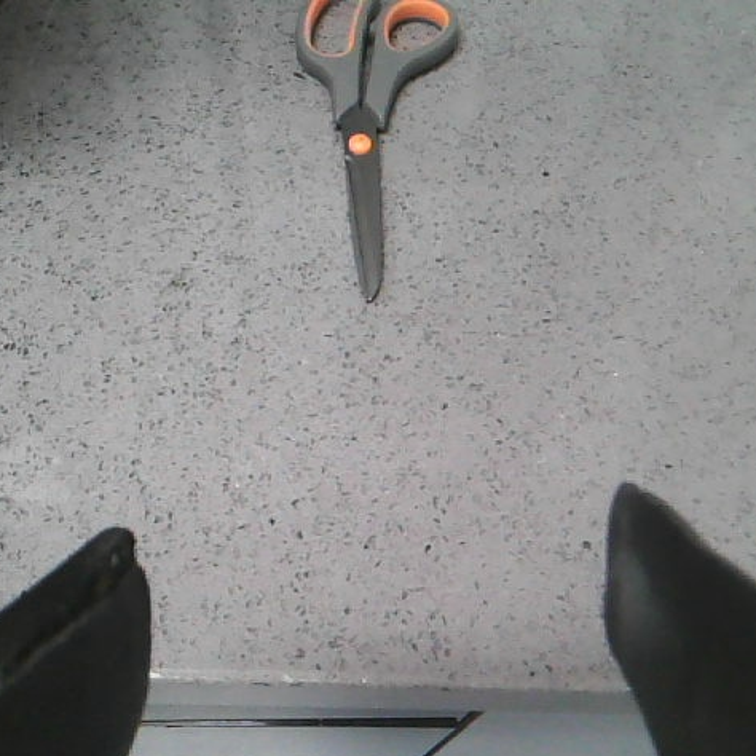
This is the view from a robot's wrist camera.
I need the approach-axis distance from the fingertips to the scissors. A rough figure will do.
The scissors: 30 cm.
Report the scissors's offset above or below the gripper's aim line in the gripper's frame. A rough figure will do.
Approximately 7 cm up.
